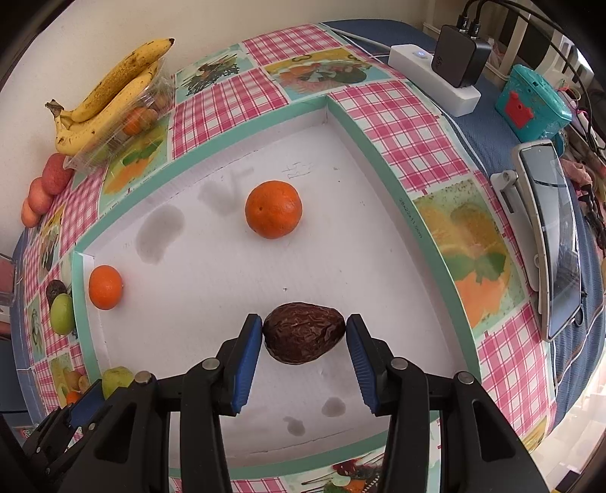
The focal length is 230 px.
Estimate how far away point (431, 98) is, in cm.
17.5
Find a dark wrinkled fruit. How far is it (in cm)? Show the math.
Pixel: (299, 332)
Opposite edges: (304, 302), (304, 363)
Size in the image = 363 - 302 = 61 px
Actual size: about 3.2 cm
Distance from the camera = focal length * actual size / size in the image = 230 * 3.2 / 61 = 12.1 cm
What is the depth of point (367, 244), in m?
0.147
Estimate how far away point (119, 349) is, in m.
0.155
